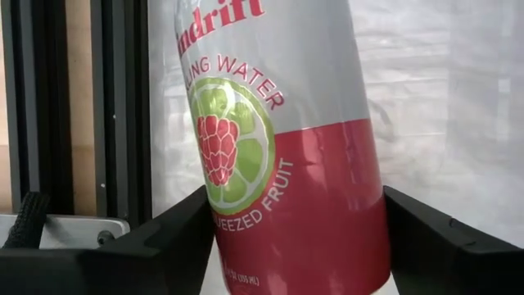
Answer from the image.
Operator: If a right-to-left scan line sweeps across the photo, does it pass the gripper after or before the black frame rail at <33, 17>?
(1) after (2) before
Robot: 2
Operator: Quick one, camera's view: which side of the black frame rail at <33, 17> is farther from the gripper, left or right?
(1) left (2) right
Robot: 1
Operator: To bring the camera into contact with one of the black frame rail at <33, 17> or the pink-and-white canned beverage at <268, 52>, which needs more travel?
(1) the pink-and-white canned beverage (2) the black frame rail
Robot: 2
